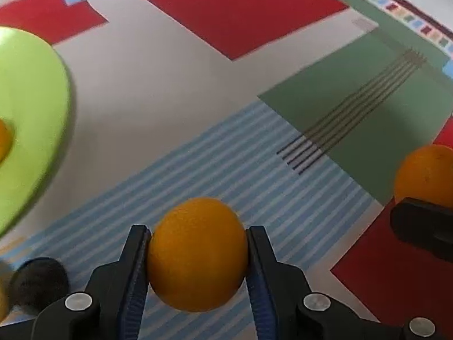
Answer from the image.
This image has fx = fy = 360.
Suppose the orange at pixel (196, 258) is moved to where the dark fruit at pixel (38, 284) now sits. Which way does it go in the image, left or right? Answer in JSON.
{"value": "left"}
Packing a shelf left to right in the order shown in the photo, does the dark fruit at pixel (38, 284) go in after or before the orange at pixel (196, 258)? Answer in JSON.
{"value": "before"}
